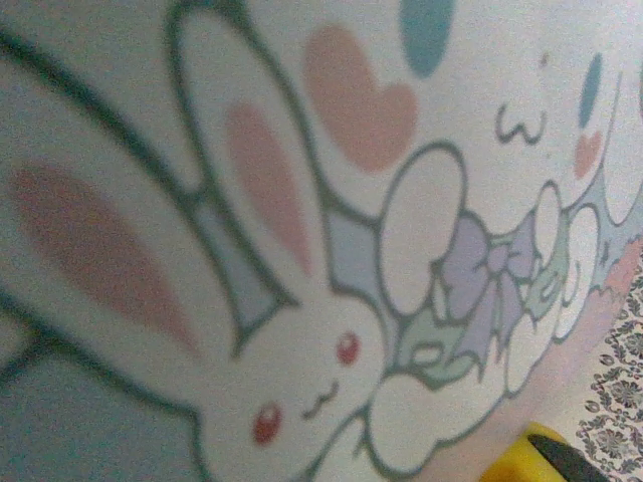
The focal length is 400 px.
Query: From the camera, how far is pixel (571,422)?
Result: Approximately 0.477 meters.
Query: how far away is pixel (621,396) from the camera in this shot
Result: Approximately 0.459 meters.
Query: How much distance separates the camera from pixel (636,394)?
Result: Approximately 0.451 meters.
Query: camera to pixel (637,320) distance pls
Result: Approximately 0.471 meters.
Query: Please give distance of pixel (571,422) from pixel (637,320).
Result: Approximately 0.146 meters.
